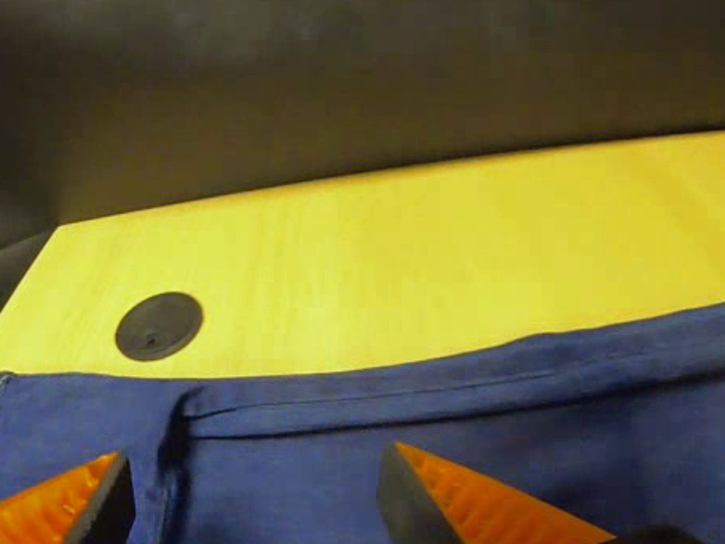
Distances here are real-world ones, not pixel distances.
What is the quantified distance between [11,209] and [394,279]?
0.30 m

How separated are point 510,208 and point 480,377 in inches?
6.21

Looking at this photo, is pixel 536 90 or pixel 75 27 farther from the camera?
pixel 536 90

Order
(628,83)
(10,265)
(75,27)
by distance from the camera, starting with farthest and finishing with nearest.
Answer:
1. (10,265)
2. (628,83)
3. (75,27)

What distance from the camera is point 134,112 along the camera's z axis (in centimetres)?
28.9

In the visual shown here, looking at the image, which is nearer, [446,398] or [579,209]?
[446,398]

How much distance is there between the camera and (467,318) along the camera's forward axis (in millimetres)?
258

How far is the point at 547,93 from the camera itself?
30.0 centimetres

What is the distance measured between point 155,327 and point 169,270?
0.172ft

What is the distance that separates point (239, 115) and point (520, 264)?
0.648 ft

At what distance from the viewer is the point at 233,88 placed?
0.29m

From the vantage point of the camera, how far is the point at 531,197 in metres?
0.32

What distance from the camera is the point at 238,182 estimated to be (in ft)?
1.12

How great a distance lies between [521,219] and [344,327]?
13.5cm

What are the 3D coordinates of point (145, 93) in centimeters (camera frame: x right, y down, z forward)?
(-13.1, -12.8, 28.0)

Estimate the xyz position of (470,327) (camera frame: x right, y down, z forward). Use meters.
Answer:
(0.055, 0.032, 0.252)

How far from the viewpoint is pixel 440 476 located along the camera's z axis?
0.13 meters

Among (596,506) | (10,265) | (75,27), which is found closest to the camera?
(596,506)

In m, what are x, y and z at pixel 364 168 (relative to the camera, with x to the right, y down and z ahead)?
(0.003, -0.080, 0.342)

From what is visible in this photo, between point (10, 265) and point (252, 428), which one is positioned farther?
point (10, 265)

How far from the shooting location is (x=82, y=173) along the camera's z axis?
0.32 metres

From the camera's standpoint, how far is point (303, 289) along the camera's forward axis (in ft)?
0.94

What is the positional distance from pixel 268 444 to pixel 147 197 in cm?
24.0
